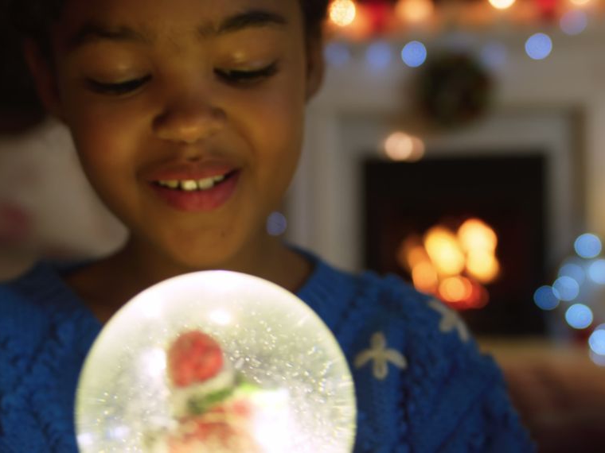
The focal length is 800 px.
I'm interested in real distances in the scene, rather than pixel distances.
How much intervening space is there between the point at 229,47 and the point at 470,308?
9.29ft

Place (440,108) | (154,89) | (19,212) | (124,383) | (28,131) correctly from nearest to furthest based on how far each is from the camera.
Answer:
(124,383) → (154,89) → (19,212) → (28,131) → (440,108)

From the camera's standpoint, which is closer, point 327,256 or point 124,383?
point 124,383

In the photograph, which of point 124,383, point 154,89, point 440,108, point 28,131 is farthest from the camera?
point 440,108

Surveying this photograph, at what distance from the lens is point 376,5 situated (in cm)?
317

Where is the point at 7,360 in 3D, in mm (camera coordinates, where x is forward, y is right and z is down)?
(602, -223, 101)

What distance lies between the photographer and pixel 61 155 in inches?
83.8

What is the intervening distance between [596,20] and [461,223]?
0.93m

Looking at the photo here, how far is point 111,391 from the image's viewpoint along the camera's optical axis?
1.20ft

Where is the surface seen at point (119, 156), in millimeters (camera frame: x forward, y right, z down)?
(545, -125, -47)

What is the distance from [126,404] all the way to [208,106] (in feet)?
0.74

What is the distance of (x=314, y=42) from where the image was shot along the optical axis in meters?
0.68

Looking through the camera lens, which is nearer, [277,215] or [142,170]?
[142,170]

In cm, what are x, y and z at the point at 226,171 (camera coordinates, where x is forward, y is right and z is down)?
(54, -5, -4)

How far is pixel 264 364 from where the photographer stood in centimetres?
36

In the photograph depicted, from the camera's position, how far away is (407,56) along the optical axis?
126 inches

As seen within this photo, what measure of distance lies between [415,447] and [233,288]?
27 cm

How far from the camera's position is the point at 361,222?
132 inches

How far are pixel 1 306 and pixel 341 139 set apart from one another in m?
2.75

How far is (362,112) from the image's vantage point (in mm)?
3256

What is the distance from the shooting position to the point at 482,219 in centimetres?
329

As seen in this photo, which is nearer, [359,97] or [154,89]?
[154,89]

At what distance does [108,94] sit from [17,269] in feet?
4.66
